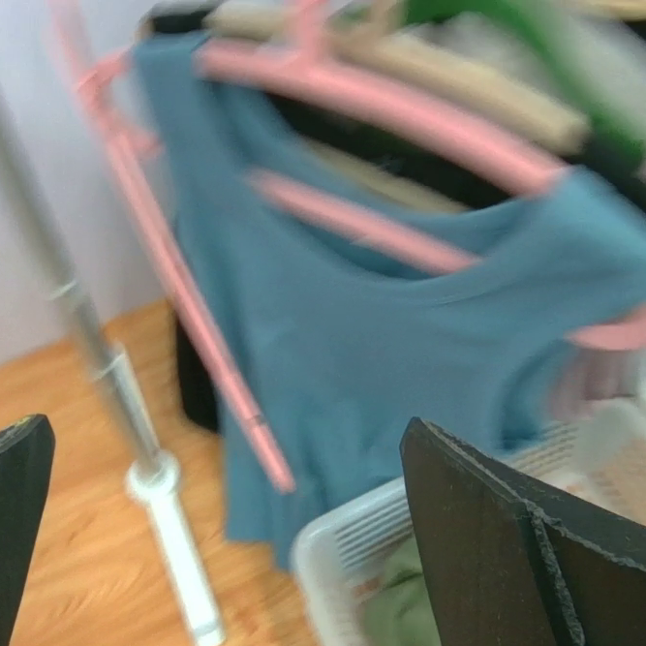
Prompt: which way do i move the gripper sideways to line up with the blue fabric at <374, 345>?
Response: right

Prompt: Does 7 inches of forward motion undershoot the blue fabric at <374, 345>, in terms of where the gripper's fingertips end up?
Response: yes

